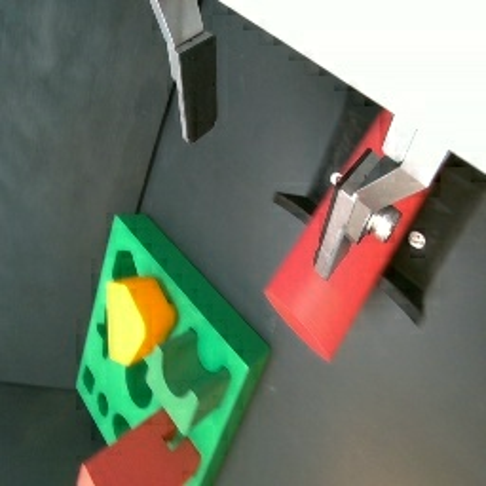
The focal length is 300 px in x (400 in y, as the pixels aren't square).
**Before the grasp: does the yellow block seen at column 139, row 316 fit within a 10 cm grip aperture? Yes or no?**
yes

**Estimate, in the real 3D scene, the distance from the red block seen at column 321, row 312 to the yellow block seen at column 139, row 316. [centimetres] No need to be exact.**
19 cm

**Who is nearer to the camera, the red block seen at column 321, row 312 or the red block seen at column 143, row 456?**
the red block seen at column 321, row 312

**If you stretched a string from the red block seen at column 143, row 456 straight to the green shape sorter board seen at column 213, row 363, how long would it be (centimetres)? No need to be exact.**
10 cm

